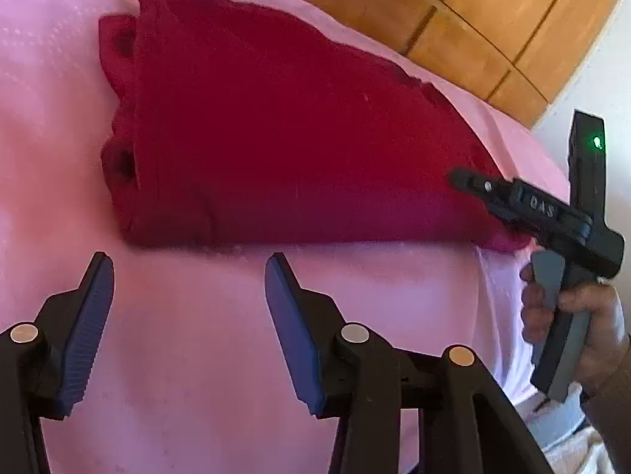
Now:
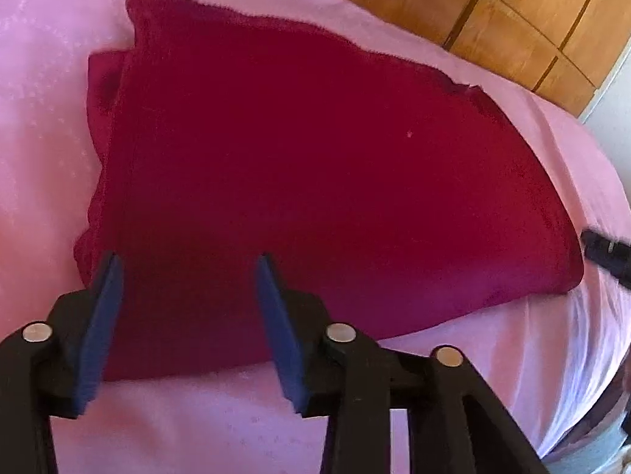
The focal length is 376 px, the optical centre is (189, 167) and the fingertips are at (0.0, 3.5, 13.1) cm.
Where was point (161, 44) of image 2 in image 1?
[167, 11]
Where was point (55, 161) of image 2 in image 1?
[75, 94]
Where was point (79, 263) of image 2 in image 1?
[105, 167]
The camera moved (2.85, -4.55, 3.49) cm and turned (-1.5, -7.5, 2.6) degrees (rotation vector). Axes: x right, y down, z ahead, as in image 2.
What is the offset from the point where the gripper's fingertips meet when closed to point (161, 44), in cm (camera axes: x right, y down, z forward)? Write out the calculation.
Match in image 1: (167, 11)
Lens distortion: small
With the camera's turn undone = (167, 11) rotated by (1.5, 7.5, -2.6) degrees = (209, -1)
Shift in x = 209 - 161 = 48 px
Pixels from centre = 209 - 189 = 20 px
Depth = (focal length · move right - pixels from centre · move ahead) / shift = (376 · 2.85 - 20 · 3.49) / 48 = (1071.6 - 69.8) / 48 = 1001.8 / 48 = 20.9 cm
Right of the camera ≈ -1.6 cm
Down from the camera ≈ -7.1 cm
Offset = (right, down, depth) - fingertips = (-1.6, -7.1, 20.9) - (0.0, 3.5, 13.1) = (-1.6, -10.6, 7.8) cm
Between the fingers? no
